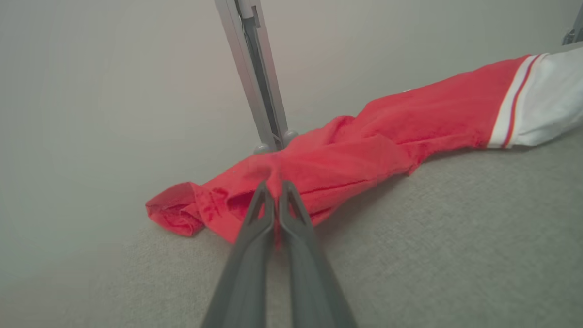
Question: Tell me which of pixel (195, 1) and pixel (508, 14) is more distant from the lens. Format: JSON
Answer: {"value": "pixel (508, 14)"}

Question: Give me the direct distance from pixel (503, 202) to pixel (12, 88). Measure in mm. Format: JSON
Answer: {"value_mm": 603}

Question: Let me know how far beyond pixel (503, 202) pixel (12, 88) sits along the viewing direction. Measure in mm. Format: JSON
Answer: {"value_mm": 121}

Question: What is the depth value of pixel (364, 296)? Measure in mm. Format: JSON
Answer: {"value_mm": 164}

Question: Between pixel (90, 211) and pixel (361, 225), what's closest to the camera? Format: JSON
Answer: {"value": "pixel (361, 225)"}

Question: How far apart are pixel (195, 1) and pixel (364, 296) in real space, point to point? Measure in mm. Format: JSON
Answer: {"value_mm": 425}

